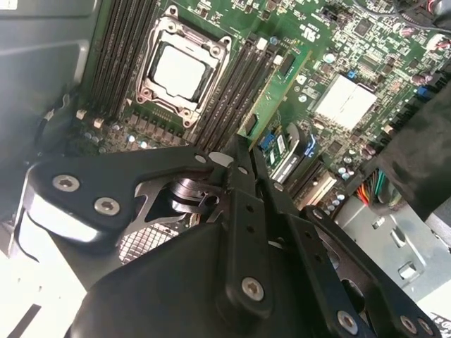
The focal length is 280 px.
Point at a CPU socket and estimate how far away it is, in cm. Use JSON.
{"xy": [184, 67], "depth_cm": 27.1}
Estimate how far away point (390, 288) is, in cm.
9.3
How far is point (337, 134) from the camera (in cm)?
29.7
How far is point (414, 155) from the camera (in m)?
0.23
